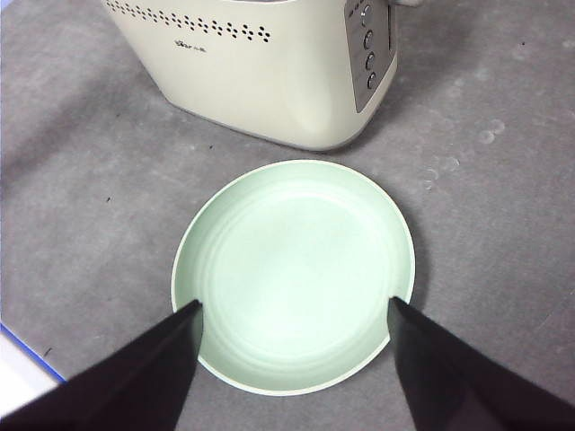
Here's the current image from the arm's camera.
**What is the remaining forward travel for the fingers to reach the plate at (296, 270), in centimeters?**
20.4 centimeters.

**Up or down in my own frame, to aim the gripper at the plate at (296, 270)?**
Down.

